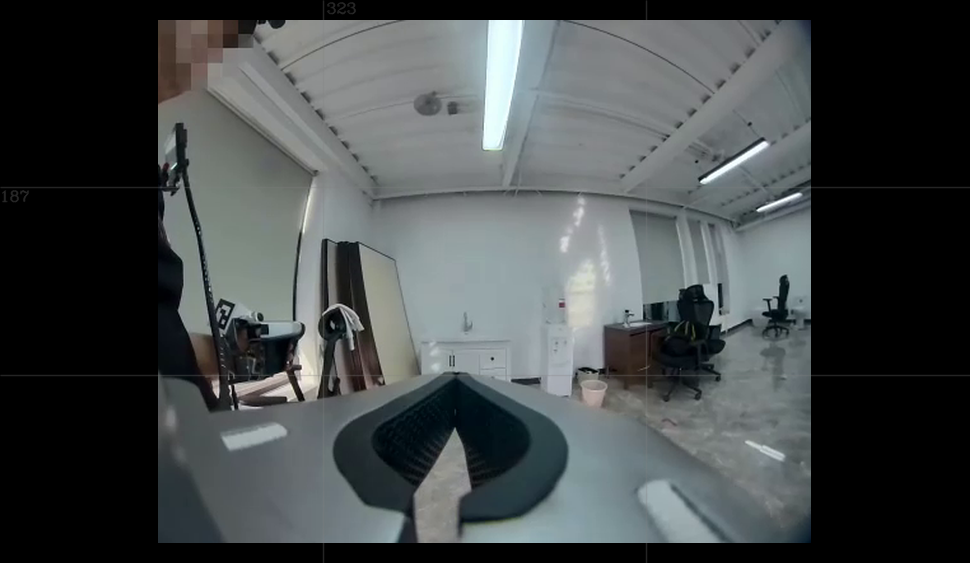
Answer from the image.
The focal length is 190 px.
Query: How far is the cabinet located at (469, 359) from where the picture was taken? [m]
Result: 2.07 meters
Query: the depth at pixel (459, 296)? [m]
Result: 2.59 meters
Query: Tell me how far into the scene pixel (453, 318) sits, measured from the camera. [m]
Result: 2.57 meters
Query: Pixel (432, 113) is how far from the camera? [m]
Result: 1.11 meters
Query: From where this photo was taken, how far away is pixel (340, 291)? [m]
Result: 1.60 meters
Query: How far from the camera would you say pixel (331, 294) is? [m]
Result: 1.52 meters
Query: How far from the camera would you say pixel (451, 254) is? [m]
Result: 2.64 meters
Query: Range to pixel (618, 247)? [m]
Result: 2.82 meters
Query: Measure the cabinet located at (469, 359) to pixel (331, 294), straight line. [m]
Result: 1.61 meters
